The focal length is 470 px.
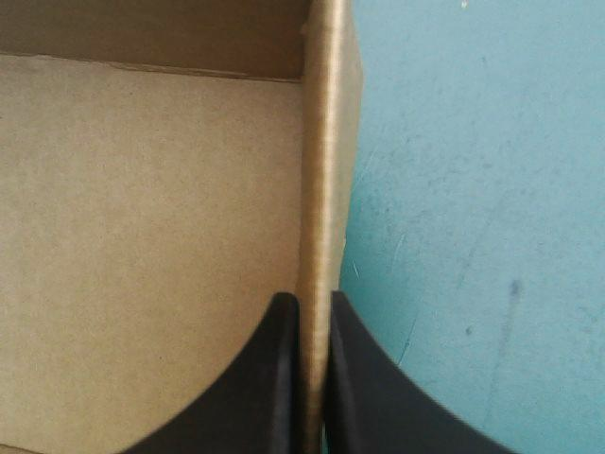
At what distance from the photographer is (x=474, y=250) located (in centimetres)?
29.0

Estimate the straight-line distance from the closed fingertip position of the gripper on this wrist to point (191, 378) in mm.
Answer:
90

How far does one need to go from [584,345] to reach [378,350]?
0.245 m

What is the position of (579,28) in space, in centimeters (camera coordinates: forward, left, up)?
(29.9, -17.7, 11.2)

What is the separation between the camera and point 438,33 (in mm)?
309

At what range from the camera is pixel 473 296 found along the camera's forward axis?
286mm

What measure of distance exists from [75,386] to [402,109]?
0.237m

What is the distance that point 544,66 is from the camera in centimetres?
29.9

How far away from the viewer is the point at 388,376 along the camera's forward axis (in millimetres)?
81

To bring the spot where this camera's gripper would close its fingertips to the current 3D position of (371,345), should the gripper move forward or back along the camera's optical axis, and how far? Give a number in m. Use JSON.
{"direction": "back", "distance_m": 0.029}

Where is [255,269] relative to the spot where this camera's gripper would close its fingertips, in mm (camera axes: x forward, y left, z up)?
(64, 20, 7)

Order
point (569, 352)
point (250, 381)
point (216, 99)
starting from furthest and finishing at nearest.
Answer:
point (569, 352) → point (216, 99) → point (250, 381)

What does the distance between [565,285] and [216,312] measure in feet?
0.701

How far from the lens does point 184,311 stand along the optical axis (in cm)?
19.0

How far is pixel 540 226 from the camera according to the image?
287mm

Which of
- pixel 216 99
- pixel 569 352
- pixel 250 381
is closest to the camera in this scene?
pixel 250 381

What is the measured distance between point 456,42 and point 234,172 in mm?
198

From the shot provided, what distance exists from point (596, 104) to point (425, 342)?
7.13 inches

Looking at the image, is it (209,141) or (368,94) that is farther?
(368,94)

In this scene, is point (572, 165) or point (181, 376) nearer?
point (181, 376)

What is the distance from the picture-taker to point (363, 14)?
316 millimetres

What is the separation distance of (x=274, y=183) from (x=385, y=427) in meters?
0.128

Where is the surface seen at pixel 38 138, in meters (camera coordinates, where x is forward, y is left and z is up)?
(0.199, 0.111, 0.028)

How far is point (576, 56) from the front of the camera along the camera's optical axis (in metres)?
0.297

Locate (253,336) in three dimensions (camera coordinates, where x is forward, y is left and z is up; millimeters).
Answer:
(97, 10, -27)

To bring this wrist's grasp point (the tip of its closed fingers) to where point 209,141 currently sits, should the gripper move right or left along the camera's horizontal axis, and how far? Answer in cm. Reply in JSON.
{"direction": "left", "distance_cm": 3.8}
